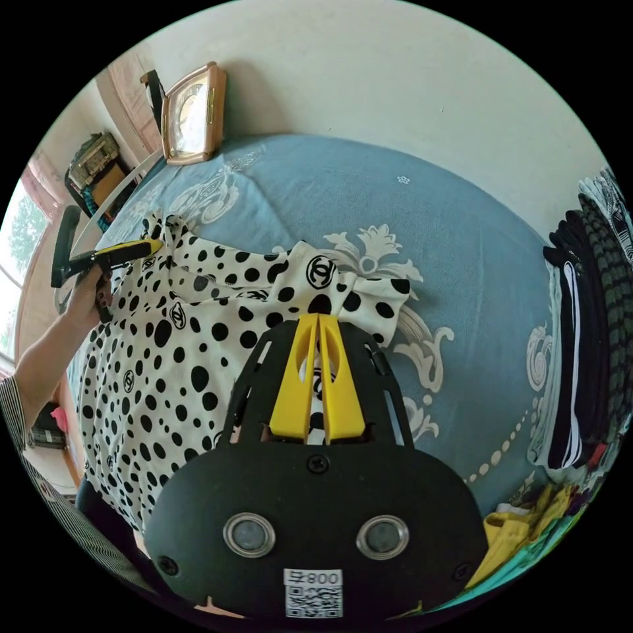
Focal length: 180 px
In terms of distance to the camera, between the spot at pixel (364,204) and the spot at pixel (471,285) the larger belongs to the spot at pixel (364,204).
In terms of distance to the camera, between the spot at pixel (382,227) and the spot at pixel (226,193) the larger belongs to the spot at pixel (226,193).
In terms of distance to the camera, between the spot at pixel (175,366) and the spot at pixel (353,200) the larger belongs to the spot at pixel (353,200).
